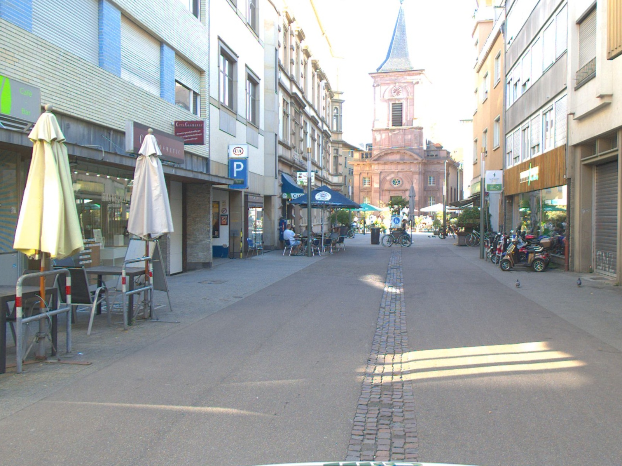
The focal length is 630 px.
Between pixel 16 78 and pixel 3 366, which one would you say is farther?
pixel 16 78

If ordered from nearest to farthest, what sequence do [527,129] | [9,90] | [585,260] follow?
[9,90], [585,260], [527,129]

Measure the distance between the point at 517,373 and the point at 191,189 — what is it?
1508 centimetres

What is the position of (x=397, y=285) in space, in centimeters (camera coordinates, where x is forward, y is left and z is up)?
(1667, -231, -134)

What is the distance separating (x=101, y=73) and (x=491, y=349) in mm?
9319

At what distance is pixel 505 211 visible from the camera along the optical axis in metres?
30.8

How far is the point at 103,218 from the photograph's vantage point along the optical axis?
17114 millimetres

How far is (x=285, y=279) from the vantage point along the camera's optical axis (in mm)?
16688

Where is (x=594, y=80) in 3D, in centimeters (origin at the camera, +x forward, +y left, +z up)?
(1614, -745, 383)

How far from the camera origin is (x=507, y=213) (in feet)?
100

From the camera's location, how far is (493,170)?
30683mm

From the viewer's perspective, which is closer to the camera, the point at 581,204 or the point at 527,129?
the point at 581,204

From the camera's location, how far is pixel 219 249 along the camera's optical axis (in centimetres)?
2496

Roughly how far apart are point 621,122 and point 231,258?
15.0 meters

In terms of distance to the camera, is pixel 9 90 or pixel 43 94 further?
pixel 43 94

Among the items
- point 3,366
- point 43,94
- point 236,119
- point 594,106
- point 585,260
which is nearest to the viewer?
point 3,366

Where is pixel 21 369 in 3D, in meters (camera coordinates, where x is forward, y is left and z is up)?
(6.53, 2.94, -1.33)

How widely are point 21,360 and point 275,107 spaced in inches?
931

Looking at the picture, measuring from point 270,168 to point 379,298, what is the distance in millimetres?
16793

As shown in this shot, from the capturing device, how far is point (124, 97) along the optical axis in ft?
45.4

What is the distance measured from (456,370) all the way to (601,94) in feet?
37.0

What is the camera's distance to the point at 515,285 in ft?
51.1

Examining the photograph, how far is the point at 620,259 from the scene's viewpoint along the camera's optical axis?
1507cm
